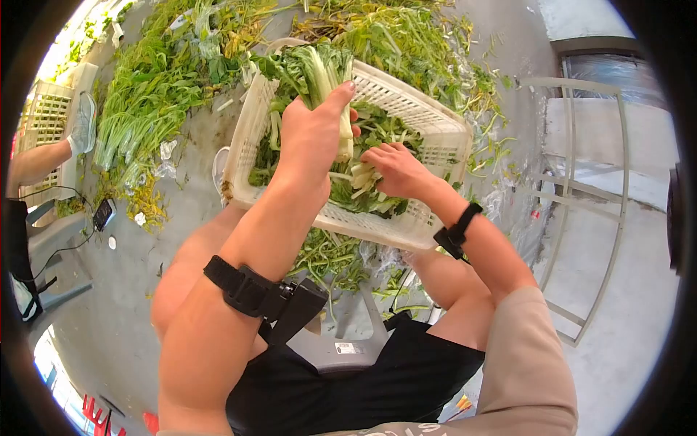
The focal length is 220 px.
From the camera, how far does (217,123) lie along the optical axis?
0.592m

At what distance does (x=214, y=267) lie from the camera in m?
0.159

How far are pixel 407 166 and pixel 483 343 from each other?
14.47 inches

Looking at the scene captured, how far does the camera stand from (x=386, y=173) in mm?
422

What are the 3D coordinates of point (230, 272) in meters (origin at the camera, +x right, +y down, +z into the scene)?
(-0.089, 0.041, 0.153)

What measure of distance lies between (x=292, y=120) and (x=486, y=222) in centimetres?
32.8

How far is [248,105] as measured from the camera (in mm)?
354

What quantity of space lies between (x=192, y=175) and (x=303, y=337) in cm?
60.6

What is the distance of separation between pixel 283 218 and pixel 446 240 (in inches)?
12.97

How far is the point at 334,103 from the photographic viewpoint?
190mm

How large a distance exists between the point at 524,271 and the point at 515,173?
1076mm

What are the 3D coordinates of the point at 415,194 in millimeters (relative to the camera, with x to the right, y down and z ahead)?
(130, -46, 400)

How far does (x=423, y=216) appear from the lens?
2.062ft

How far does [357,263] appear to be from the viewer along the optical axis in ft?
2.749

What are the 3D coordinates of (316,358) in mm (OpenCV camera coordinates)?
(-61, 289, 396)

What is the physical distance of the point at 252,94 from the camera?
0.347 meters

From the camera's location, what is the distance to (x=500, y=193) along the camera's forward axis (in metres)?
0.956
